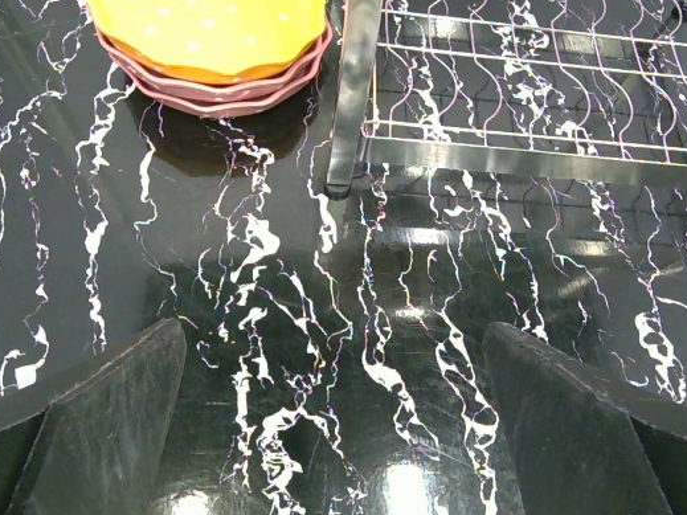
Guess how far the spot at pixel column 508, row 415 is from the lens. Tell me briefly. The spot at pixel column 508, row 415 is at a depth of 5.1 in.
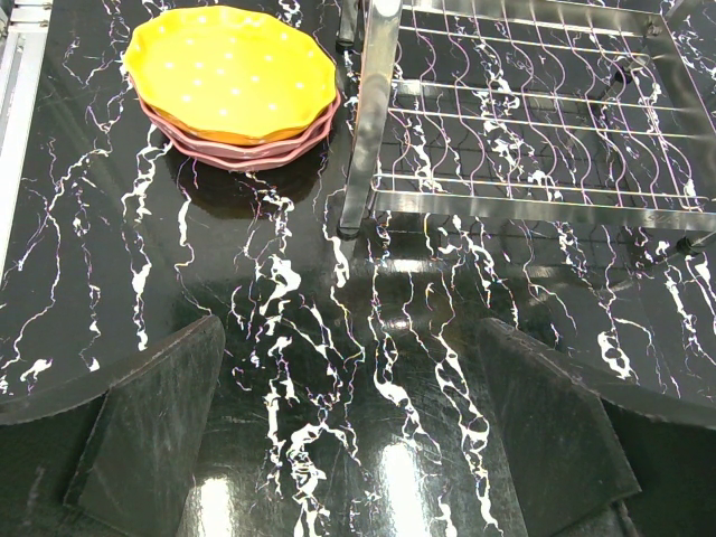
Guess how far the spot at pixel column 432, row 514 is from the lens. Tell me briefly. The spot at pixel column 432, row 514 is at a depth of 13.3 in.
